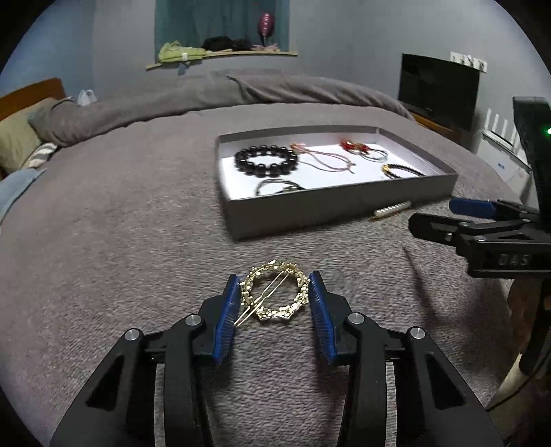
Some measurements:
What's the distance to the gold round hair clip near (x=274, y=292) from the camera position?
Estimated at 4.9 in.
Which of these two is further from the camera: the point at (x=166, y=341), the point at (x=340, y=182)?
I think the point at (x=340, y=182).
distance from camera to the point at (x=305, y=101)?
27.6 in.
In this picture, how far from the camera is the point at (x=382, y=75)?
61.2 in or so.
